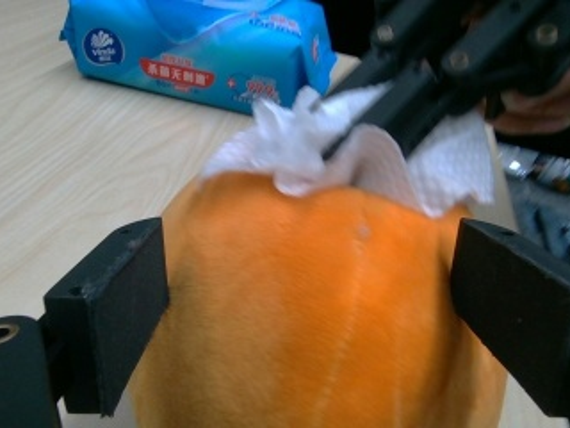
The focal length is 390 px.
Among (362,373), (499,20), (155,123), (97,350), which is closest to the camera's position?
(97,350)

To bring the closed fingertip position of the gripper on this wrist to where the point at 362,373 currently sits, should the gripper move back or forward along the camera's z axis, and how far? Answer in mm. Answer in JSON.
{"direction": "back", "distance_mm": 26}

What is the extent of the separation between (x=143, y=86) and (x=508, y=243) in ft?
1.001

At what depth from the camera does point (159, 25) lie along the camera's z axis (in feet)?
0.930

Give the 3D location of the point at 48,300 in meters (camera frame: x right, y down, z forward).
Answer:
(-0.038, 0.014, 0.060)

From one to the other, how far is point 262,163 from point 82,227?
0.475 ft

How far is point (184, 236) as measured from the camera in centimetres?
10.0

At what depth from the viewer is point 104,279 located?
0.066 m

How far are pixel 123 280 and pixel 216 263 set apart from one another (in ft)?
0.110

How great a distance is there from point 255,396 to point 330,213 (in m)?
0.048

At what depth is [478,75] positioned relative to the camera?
11.4 cm

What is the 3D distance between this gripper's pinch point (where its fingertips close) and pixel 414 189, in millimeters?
32

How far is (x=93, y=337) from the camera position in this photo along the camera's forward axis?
61 mm

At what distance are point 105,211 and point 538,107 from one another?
224 mm

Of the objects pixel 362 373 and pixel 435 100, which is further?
pixel 435 100

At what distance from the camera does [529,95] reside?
12.3cm

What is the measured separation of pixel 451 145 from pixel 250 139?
0.066 metres

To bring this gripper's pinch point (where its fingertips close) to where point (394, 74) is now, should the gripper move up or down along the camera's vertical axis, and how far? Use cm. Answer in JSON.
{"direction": "up", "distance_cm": 4.8}

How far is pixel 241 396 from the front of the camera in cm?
8.9

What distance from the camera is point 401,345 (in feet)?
0.297

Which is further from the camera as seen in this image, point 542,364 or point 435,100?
point 435,100

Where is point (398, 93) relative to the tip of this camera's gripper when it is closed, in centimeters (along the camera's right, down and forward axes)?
(2.6, -3.7, 0.2)

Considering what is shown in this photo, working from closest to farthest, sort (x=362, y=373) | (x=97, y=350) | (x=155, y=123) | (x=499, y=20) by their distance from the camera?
(x=97, y=350), (x=362, y=373), (x=499, y=20), (x=155, y=123)

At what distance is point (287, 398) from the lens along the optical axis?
0.285ft

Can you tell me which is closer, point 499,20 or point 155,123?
point 499,20

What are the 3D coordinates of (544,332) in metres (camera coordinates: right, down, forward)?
(0.045, 0.021, 0.068)

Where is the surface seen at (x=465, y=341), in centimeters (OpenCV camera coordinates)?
(4.2, 3.0, 9.2)
